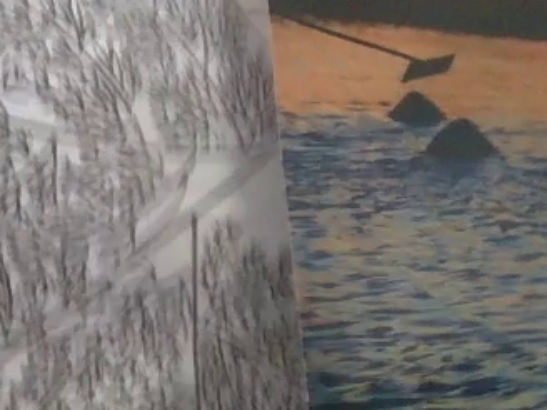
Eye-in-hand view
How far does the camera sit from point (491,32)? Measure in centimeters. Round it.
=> Around 15 centimeters.
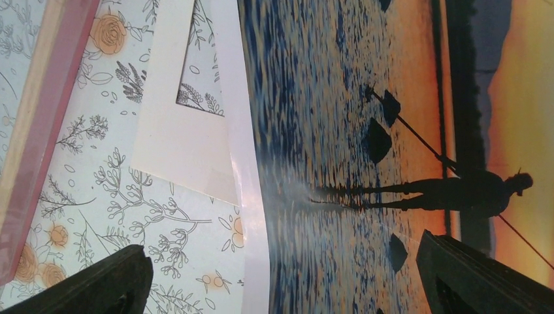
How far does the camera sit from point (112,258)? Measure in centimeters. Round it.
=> Around 8 centimeters.
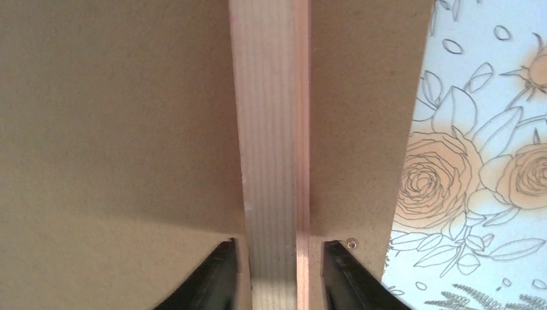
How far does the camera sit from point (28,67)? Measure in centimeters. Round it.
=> Around 9 centimeters.
